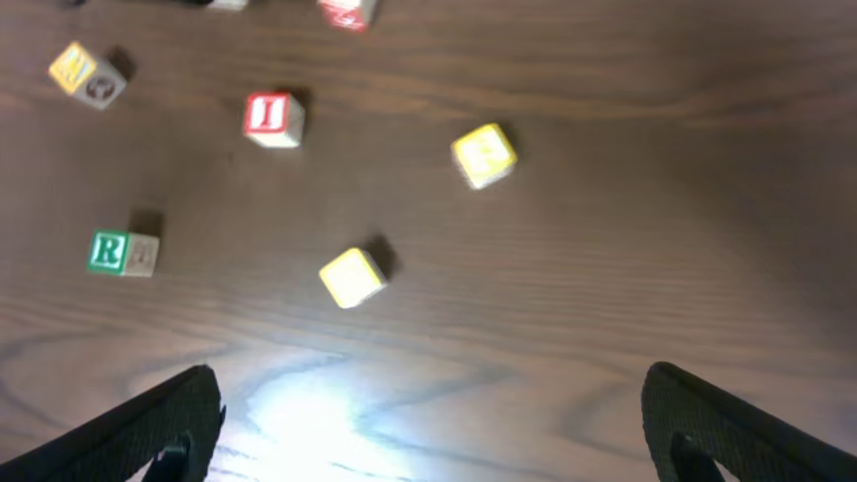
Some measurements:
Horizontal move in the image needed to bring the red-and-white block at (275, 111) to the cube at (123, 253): left.
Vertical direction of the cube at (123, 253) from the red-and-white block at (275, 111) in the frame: down
